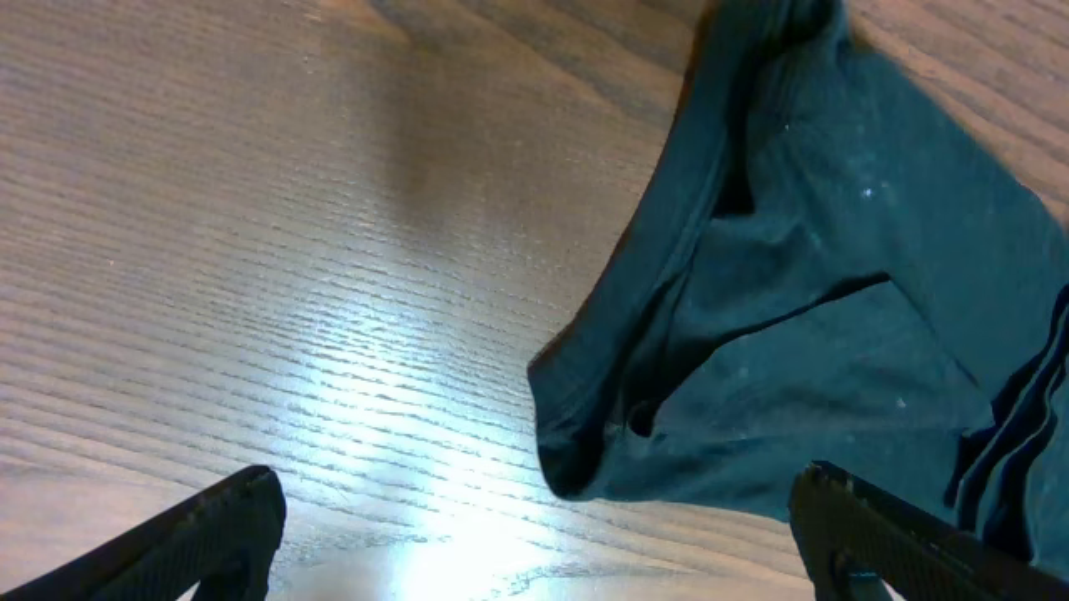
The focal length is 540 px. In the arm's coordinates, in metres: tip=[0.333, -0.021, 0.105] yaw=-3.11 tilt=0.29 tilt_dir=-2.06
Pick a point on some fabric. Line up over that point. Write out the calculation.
Fabric: at (810, 324)
Going straight down, the gripper lands at: (491, 328)
Offset right in the image: about 0.131 m
Offset up in the image: about -0.001 m
Image right, in the arm's axes = (cos(yaw), sin(yaw)) = (cos(-3.11), sin(-3.11)) = (-1.000, -0.032)
Image up, in the arm's axes = (-sin(yaw), cos(yaw)) = (0.032, -1.000)
Move = offset right * image right + offset up * image up = 0.131 * (-1.000, -0.032) + (-0.001) * (0.032, -1.000) = (-0.131, -0.003) m
Goal = tip + move = (0.333, -0.021) + (-0.131, -0.003) = (0.202, -0.024) m
Length of the move = sqrt((-0.131)^2 + (-0.003)^2) = 0.131 m
Lined up already (within 0.02 m)? 0.131 >= 0.02, so no
